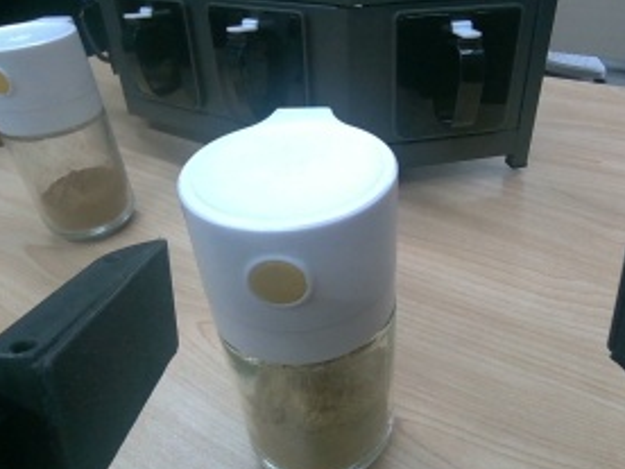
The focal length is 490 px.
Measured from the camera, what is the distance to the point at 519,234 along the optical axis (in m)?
0.324

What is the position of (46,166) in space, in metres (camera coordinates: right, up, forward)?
(-0.166, 0.043, 0.318)

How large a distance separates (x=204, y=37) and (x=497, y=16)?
0.213 meters

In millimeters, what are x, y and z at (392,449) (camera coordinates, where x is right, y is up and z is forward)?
(35, -93, 211)

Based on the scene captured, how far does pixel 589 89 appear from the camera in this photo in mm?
518

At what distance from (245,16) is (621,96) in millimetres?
410

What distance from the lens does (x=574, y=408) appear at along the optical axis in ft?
0.715

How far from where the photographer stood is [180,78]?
1.366 ft

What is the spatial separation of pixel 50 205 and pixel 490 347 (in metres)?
0.291

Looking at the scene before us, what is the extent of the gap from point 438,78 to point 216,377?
0.754ft

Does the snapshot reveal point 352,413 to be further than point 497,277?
No

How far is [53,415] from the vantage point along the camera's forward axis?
6.5cm

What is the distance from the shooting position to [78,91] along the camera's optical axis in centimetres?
30.1

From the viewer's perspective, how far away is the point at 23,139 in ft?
1.000

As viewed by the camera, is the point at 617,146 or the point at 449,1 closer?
the point at 449,1

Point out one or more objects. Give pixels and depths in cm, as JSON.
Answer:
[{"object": "rack", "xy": [322, 32], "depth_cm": 31.2}]

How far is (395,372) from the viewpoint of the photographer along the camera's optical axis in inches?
9.62

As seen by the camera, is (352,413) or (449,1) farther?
(449,1)
